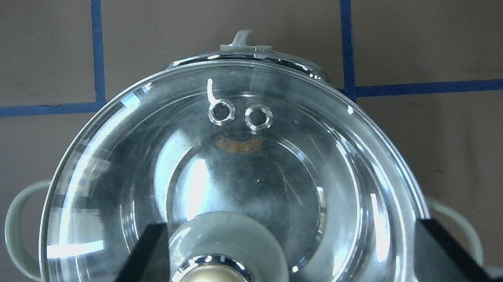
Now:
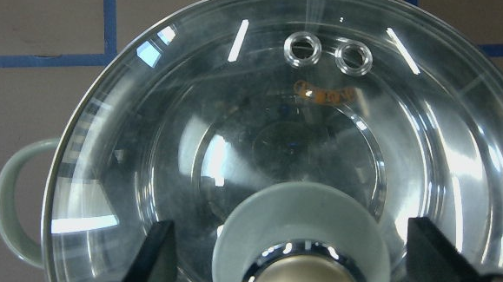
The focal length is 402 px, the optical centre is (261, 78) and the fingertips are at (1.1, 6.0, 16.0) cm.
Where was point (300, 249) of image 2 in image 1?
[217, 260]
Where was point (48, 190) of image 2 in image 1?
[43, 221]
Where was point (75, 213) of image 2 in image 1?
[65, 239]
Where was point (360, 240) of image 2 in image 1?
[264, 257]
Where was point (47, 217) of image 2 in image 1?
[43, 242]
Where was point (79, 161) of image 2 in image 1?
[68, 194]
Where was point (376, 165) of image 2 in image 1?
[317, 190]
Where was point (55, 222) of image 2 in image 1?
[49, 247]
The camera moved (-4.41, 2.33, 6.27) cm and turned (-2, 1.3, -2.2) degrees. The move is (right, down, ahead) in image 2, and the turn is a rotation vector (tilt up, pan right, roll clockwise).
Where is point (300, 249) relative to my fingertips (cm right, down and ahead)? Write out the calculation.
Same point in image 1: (217, 260)
Lens distortion: small
With the camera's turn undone = (217, 260) rotated by (2, -1.3, 2.2) degrees = (202, 242)
Shift in x = 202 - 300 = -98 px
Pixels from centre = 202 - 261 = -59 px
Depth = (focal length × move right - pixels from centre × move ahead) / shift = (402 × (-4.41) - (-59) × 6.27) / (-98) = (-1772.82 - (-369.93)) / (-98) = -1402.89 / (-98) = 14.3 cm
Right of the camera = (x - centre x) × depth / focal length = (300 - 261) × 14.3 / 402 = 1.4 cm
Down from the camera = (y - centre y) × depth / focal length = (249 - 78) × 14.3 / 402 = 6.1 cm
From the fingertips = (right, down, depth) - fingertips = (1.4, 6.1, 14.3) - (1.1, 6.0, 16.0) = (0.3, 0.1, -1.7) cm
Between the fingers? yes
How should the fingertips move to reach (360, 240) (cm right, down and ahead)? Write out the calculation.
Same point in image 1: (264, 257)
Lens distortion: small
With the camera's turn undone = (264, 257) rotated by (2, -1.3, 2.2) degrees = (248, 240)
Shift in x = 248 - 360 = -112 px
Pixels from centre = 248 - 261 = -13 px
Depth = (focal length × move right - pixels from centre × move ahead) / shift = (402 × (-4.41) - (-13) × 6.27) / (-112) = (-1772.82 - (-81.51)) / (-112) = -1691.31 / (-112) = 15.1 cm
Right of the camera = (x - centre x) × depth / focal length = (360 - 261) × 15.1 / 402 = 3.7 cm
Down from the camera = (y - centre y) × depth / focal length = (240 - 78) × 15.1 / 402 = 6.1 cm
From the fingertips = (right, down, depth) - fingertips = (3.7, 6.1, 15.1) - (1.1, 6.0, 16.0) = (2.6, 0.1, -0.9) cm
Between the fingers? maybe
